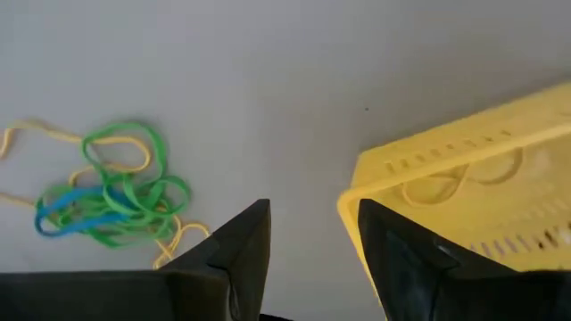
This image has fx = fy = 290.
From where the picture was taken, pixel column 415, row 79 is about 6.1 inches away.
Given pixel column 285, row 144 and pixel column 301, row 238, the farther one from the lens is pixel column 301, row 238.
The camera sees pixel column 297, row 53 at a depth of 6.1 inches.
